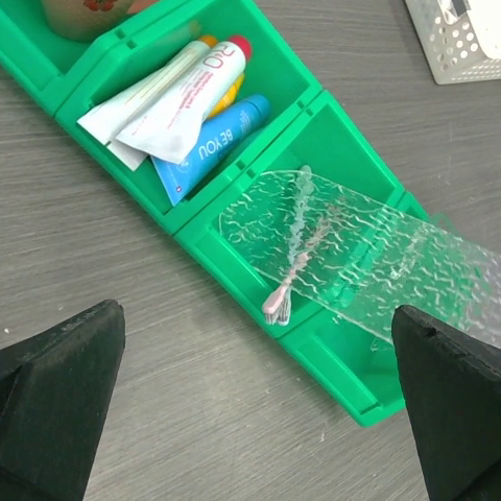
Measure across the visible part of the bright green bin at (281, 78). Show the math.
Real size ≈ 11.9 cm
Edge pixels: (131, 37), (253, 160)
Apparent size = sqrt((253 - 131)^2 + (160 - 37)^2) = 173 px
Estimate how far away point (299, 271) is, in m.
0.36
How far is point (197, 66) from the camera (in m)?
0.35
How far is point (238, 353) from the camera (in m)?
0.39
